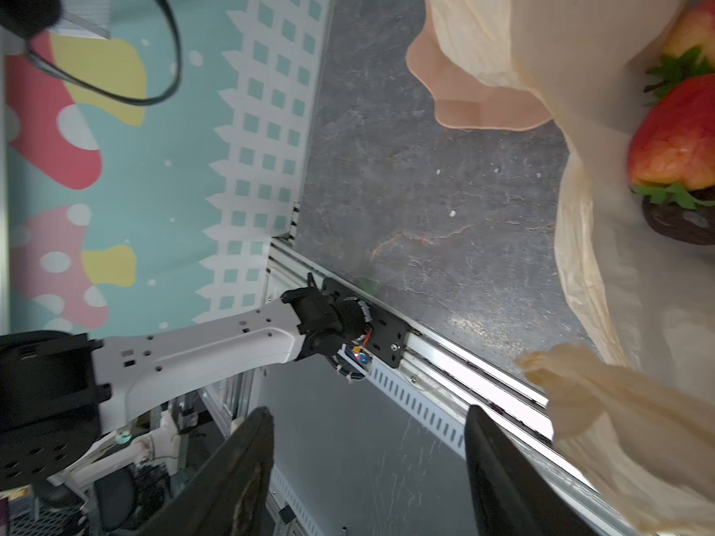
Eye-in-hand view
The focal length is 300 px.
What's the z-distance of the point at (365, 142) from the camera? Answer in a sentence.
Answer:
Looking through the camera, the point at (365, 142) is about 49.7 centimeters away.
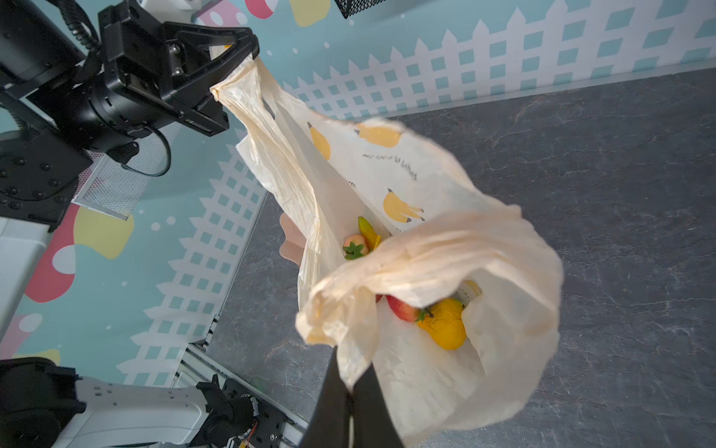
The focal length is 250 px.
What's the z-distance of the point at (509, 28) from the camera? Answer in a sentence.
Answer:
Looking through the camera, the point at (509, 28) is about 48.0 centimeters away.
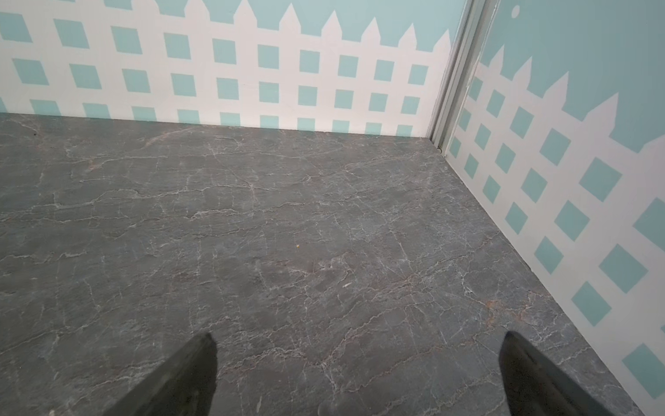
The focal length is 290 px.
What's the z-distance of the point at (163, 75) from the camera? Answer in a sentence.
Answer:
Looking through the camera, the point at (163, 75) is about 43.1 centimeters away.
